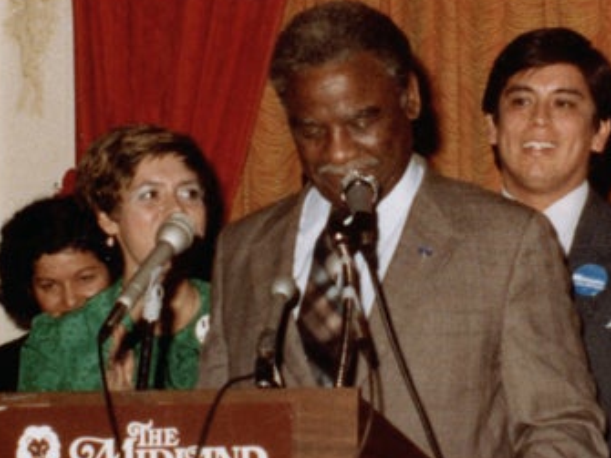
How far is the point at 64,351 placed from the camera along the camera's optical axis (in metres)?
4.02

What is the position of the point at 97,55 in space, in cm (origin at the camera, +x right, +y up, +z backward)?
(-64, 53, -617)

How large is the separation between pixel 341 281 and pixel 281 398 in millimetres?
584

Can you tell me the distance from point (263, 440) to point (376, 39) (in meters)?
1.01

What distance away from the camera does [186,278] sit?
4.28 m

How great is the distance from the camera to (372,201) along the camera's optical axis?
2562 millimetres

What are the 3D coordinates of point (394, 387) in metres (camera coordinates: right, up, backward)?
(0.14, -0.25, -3.12)

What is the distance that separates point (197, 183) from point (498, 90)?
0.67 m

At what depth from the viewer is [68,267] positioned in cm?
493

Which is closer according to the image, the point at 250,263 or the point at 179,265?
the point at 250,263

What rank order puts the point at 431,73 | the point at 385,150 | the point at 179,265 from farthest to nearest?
the point at 431,73
the point at 179,265
the point at 385,150

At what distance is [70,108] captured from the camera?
6.29 meters

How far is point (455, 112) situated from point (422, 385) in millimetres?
2907

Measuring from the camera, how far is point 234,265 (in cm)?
342

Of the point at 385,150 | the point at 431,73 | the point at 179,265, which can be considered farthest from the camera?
the point at 431,73

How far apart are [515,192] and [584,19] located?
185 cm

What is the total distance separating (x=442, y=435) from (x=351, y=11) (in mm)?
703

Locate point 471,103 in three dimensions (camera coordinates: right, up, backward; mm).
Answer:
(488, 370, -5933)

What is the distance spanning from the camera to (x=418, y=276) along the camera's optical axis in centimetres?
317

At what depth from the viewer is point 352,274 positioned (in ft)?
8.43

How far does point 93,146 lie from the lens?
14.4 feet

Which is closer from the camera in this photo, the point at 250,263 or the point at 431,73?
the point at 250,263
